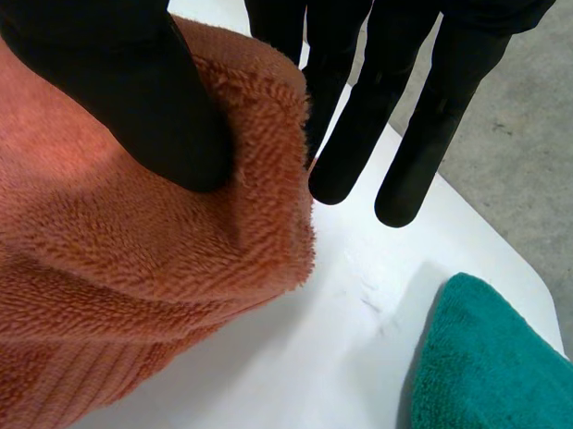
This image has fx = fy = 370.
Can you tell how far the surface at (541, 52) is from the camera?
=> 0.47 m
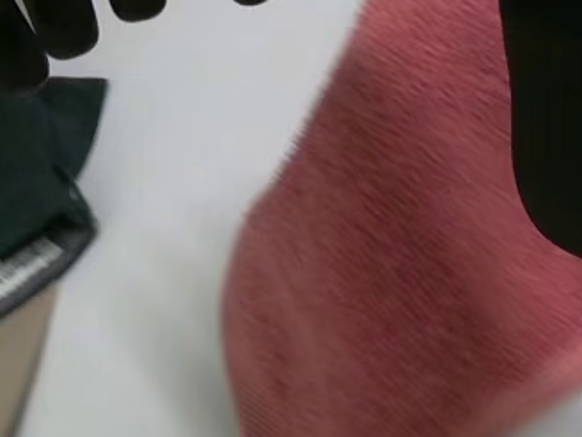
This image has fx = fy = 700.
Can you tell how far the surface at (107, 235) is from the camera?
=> 0.37 m
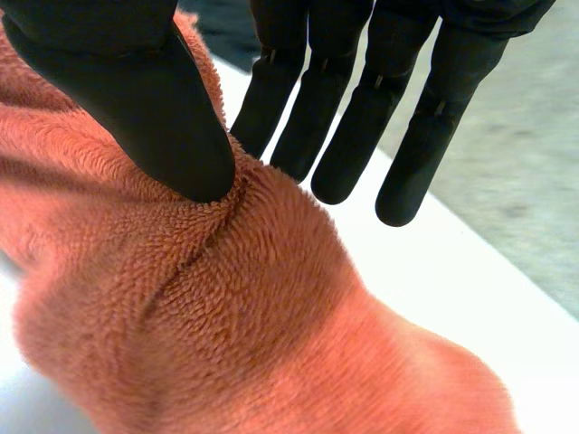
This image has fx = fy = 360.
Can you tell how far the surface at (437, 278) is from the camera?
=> 0.42 m
